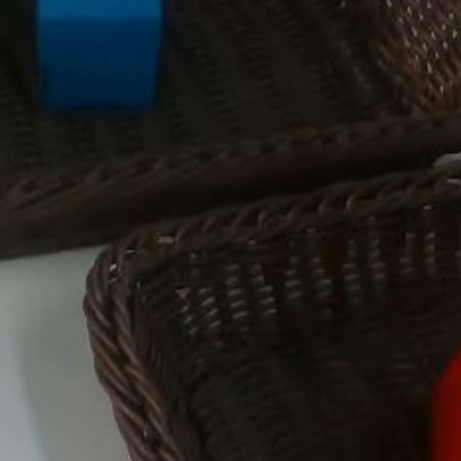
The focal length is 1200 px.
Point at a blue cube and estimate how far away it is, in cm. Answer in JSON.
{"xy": [99, 2], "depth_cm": 48.2}
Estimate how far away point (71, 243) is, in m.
0.491
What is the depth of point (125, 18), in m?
0.480
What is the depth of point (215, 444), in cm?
44.3
